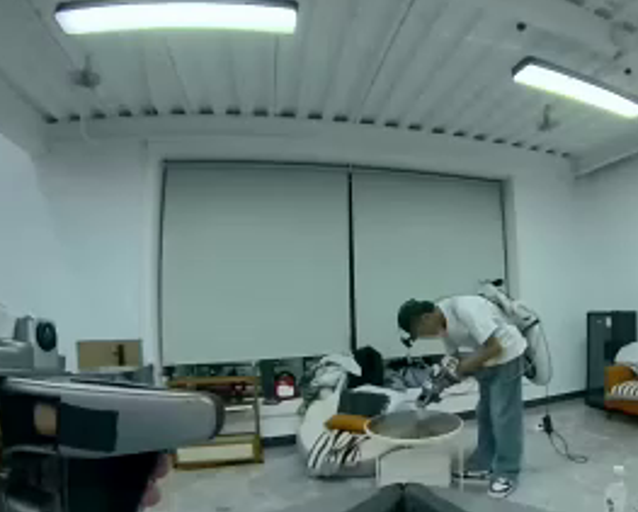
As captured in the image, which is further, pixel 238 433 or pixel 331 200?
pixel 331 200

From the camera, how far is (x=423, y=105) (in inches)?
120.62

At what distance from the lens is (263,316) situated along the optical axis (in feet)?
11.20

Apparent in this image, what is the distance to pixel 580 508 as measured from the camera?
4.418ft

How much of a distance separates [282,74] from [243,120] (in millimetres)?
766

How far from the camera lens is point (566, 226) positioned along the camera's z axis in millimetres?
3597

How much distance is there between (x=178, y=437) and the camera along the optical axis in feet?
0.56

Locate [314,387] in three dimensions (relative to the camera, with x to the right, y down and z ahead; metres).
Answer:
(-0.072, 1.156, 3.155)

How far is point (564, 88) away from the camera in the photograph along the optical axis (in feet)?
6.24

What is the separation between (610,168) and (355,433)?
3.89m

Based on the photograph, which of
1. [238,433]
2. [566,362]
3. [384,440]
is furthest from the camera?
[566,362]

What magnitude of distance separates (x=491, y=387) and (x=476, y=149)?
2.67 metres

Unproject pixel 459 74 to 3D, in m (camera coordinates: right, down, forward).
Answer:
(0.999, -1.419, 2.551)

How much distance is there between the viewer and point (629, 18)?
157.3cm

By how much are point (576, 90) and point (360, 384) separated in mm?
2849

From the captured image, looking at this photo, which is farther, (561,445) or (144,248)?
(144,248)

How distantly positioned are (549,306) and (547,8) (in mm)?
2994

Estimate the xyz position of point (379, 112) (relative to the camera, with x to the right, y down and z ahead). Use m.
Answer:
(0.510, -1.313, 3.265)

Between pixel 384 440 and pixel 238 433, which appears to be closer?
pixel 384 440

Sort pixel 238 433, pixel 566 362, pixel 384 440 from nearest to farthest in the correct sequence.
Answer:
pixel 384 440, pixel 238 433, pixel 566 362

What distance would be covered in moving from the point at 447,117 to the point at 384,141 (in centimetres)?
64.2

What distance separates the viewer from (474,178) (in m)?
3.81

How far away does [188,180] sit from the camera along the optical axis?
11.527 ft
